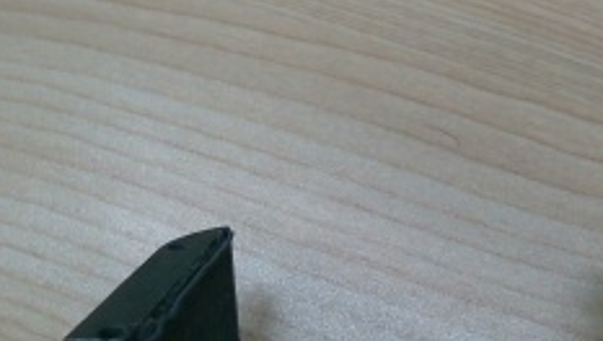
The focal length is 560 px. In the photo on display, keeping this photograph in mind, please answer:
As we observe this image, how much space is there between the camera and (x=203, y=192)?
0.121m

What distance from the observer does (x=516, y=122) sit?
0.118 m

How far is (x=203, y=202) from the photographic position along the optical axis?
12.0 cm

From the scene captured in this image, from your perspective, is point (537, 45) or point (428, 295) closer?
point (428, 295)

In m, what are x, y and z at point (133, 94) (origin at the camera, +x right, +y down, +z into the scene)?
(-0.037, -0.017, 0.137)

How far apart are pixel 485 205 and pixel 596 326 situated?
32 millimetres

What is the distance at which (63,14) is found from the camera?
5.98 inches

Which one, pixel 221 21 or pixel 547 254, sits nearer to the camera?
pixel 547 254

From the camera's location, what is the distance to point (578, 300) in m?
0.098

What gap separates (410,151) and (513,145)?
0.073ft

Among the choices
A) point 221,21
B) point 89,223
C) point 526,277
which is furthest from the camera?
point 221,21

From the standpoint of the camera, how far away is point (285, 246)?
0.113m

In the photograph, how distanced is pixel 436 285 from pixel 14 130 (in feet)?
0.323

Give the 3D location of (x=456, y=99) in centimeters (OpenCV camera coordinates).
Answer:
(3.5, -1.6, 12.3)

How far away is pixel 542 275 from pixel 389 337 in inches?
1.25

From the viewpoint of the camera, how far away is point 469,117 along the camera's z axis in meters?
0.121

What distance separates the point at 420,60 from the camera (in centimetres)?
13.0

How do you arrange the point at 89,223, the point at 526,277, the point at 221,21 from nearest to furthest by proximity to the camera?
the point at 526,277
the point at 89,223
the point at 221,21

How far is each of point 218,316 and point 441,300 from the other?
0.141 ft

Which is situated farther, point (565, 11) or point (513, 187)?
point (565, 11)

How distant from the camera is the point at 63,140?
133mm

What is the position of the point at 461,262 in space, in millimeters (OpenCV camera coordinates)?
(31, 18, 105)
